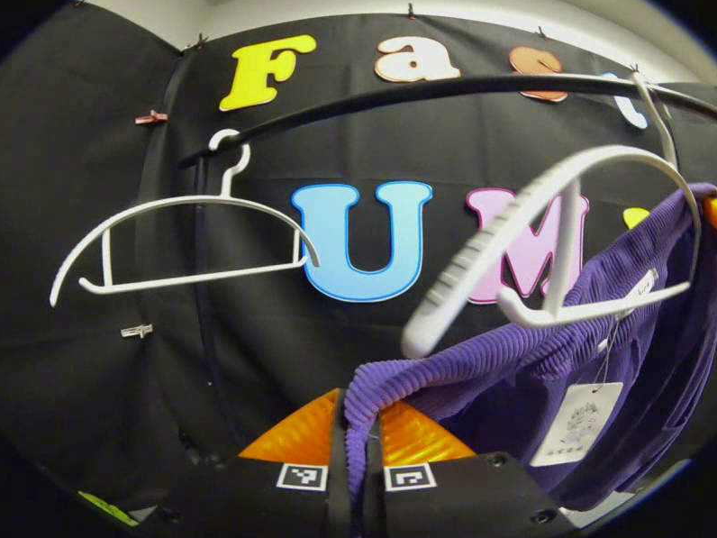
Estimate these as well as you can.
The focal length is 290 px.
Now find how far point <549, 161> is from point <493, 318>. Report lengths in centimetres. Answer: It comes to 46.5 cm.
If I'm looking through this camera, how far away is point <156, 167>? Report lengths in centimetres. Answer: The camera is 69.9 cm from point <156, 167>.
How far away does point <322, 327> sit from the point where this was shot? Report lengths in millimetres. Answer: Close to 631 mm.
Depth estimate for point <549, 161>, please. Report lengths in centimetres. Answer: Looks like 56.0 cm.
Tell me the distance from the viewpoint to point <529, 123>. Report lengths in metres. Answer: About 0.562 m from the camera.
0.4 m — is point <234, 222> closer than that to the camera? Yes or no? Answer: no
